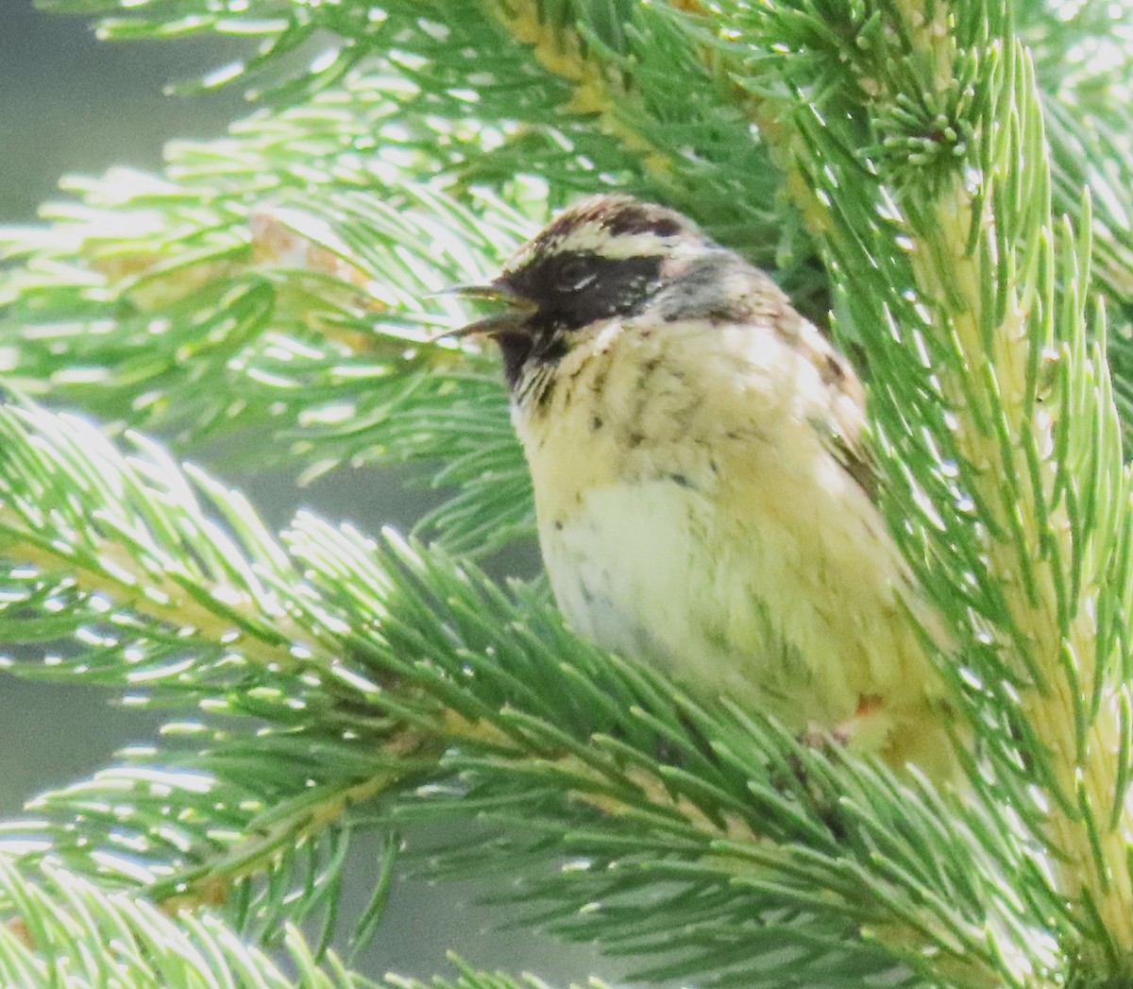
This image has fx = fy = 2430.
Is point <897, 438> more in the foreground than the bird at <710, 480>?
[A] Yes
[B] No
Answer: A
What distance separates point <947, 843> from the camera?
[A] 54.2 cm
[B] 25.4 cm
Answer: B
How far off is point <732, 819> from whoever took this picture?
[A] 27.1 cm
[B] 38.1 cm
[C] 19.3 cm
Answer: A
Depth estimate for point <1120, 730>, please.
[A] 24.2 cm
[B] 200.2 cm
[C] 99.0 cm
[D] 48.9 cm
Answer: A
